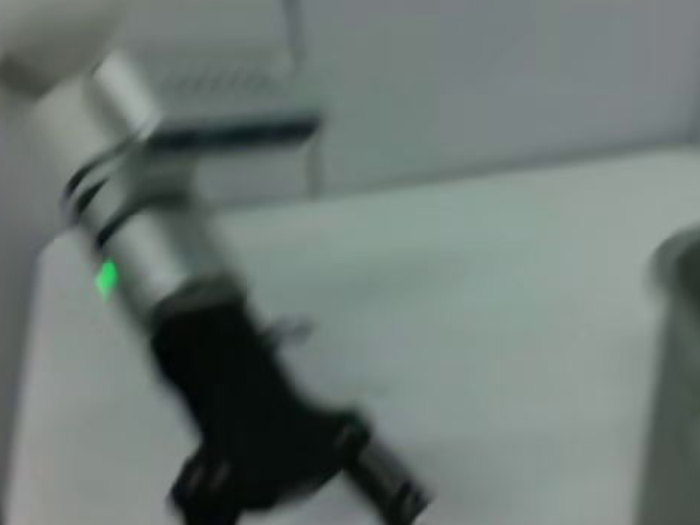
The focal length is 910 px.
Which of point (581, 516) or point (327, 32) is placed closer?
point (581, 516)

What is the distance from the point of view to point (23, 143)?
0.721 m

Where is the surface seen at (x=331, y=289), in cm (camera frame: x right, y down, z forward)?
(-1.3, 2.0, 67.9)

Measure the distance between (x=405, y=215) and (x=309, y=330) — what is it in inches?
6.18

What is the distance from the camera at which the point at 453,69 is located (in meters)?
0.742

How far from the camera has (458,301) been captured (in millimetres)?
657

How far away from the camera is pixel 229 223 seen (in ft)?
2.489

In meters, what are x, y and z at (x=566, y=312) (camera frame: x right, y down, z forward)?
(0.152, 0.035, 0.639)

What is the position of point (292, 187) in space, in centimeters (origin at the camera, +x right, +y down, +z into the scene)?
(-4.9, -6.5, 78.7)

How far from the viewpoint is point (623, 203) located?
0.738 metres

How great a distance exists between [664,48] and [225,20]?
0.364 m

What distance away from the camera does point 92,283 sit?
0.707m

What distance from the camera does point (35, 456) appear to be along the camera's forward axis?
22.56 inches

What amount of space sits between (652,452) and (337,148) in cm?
40.3

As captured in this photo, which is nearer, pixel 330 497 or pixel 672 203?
pixel 330 497

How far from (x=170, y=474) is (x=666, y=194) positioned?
0.451 meters

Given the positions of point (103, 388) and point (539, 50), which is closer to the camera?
point (103, 388)

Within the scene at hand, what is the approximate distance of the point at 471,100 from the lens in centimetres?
76.3

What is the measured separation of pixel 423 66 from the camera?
735mm

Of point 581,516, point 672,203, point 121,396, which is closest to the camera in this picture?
point 581,516

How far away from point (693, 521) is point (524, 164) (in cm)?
45.1

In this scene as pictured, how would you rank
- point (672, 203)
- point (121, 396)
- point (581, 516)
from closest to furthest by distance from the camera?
1. point (581, 516)
2. point (121, 396)
3. point (672, 203)

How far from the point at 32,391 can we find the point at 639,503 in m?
0.393
